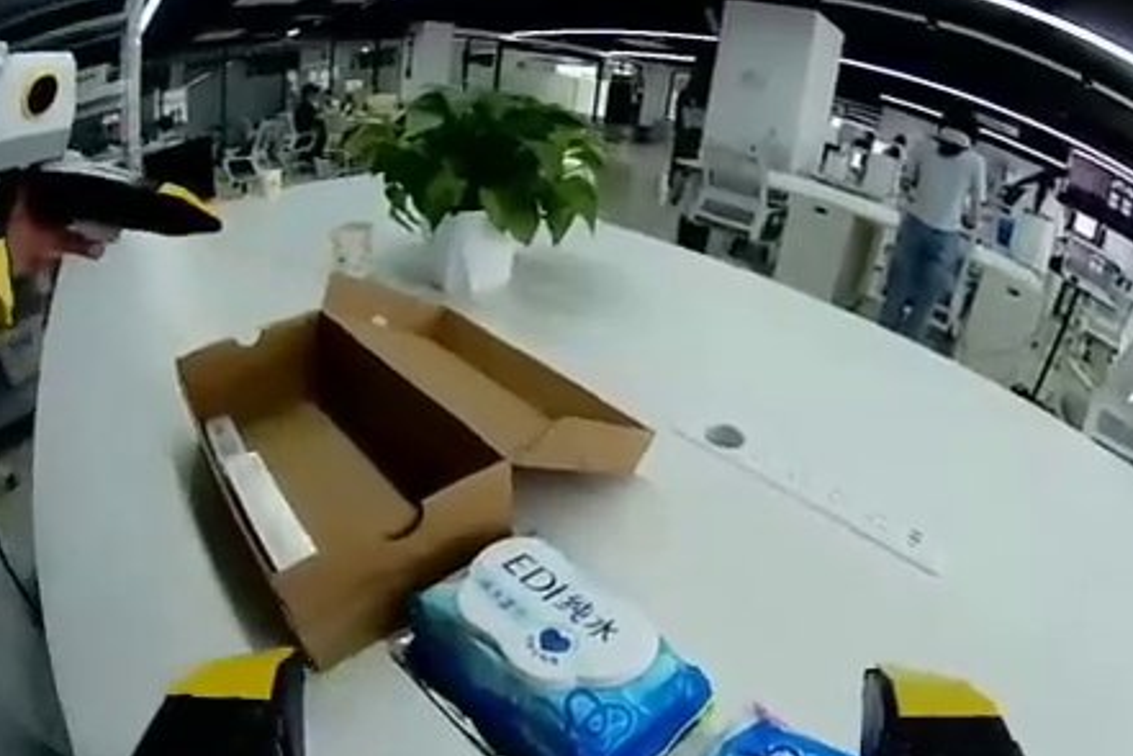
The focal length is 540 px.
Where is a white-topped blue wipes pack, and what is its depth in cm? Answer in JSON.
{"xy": [543, 654], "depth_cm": 23.2}
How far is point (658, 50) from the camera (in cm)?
506.5
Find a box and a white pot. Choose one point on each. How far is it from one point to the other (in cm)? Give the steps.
Box: at (389, 415), depth ≈ 41.0 cm
White pot: at (474, 253), depth ≈ 72.9 cm
Gap across the image ≈ 22.8 cm
Depth gap = 72.9 - 41.0 = 31.9 cm
Total distance = √(gap across the image² + depth gap²) = √(22.8² + 31.9²) = 39.2 cm
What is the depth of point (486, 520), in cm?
32.0
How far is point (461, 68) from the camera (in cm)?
556.0
